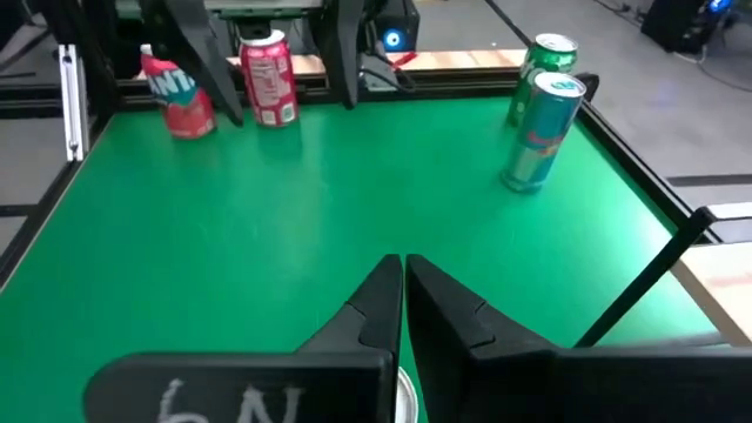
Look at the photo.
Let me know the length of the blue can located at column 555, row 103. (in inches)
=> approximately 5.4 inches
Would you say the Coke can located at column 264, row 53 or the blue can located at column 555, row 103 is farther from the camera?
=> the Coke can
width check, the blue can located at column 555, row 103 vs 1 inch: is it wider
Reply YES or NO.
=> YES
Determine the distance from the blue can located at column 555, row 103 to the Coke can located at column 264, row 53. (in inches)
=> approximately 13.6 inches
